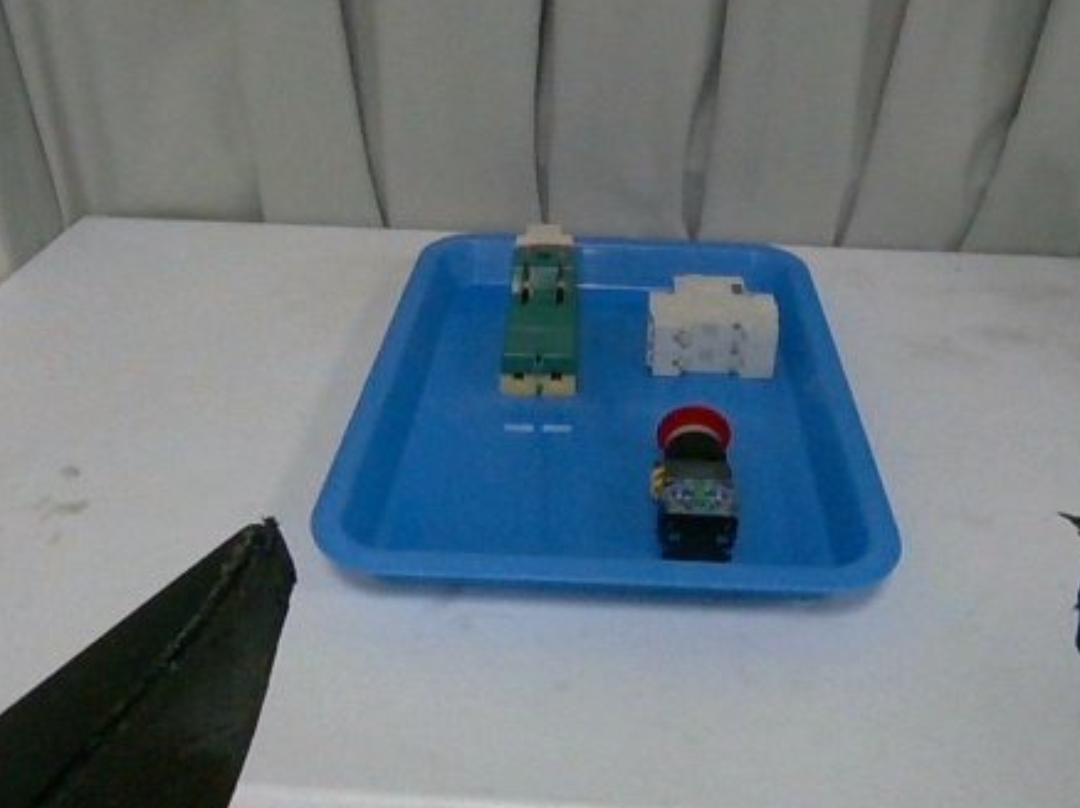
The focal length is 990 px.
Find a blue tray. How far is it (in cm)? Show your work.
Pixel: (465, 483)
Opposite edges: (359, 405), (857, 424)
Apparent span = √((857 − 359)² + (424 − 405)²) = 498 px
Real span ≈ 25.7 cm
Distance from the camera = focal length × real span / apparent span = 990 × 25.7 / 498 = 51.1 cm
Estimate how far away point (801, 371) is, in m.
0.574
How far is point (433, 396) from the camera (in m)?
0.574
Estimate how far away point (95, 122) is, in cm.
71.7
